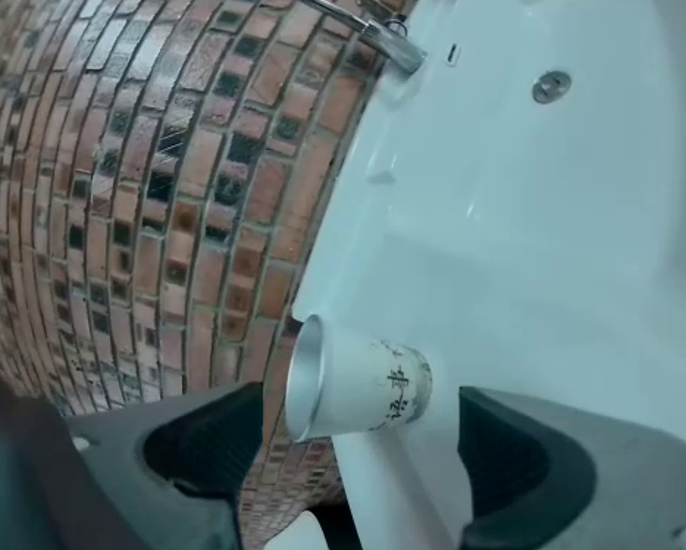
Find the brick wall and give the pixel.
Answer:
[109,165]

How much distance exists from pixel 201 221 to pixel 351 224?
10.08 inches

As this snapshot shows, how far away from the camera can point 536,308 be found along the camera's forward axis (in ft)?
0.29

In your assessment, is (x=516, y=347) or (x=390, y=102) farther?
(x=390, y=102)

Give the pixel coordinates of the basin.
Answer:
(651,121)

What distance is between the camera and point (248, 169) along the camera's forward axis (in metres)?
0.33

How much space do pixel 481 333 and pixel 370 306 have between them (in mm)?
138

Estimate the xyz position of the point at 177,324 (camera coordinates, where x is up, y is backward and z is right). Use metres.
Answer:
(-0.098, -0.387, -0.334)

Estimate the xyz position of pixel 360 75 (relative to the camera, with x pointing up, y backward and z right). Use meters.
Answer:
(0.357, -0.316, 0.026)

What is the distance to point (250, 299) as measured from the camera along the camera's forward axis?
16.05 inches

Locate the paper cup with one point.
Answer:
(357, 386)

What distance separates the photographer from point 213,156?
0.31 m

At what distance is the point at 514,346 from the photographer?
0.09 meters

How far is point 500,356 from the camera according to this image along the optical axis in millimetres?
99

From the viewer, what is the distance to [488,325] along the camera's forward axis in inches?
4.38

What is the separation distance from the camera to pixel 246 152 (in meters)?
0.32

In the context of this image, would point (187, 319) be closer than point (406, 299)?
No

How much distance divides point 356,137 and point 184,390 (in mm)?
658

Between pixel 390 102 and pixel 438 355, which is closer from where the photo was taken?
pixel 438 355

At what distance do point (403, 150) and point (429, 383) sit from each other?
26.7 cm
